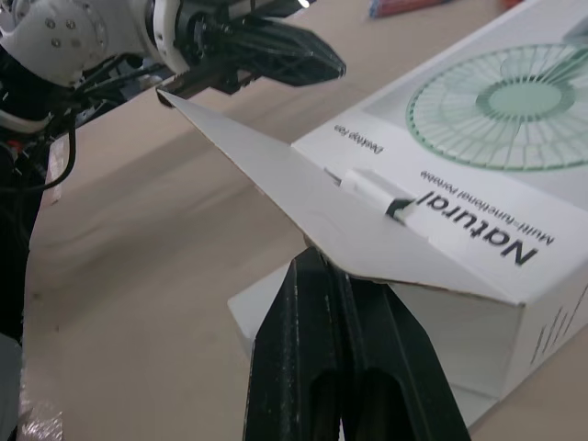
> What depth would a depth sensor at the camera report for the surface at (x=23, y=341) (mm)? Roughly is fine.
286
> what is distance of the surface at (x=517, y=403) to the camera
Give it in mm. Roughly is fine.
158
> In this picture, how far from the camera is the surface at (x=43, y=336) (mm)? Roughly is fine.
283
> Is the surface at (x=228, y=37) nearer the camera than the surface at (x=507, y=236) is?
No
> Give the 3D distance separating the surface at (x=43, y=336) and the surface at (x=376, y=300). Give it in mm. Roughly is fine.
312
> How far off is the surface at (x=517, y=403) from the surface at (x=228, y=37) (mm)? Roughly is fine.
232
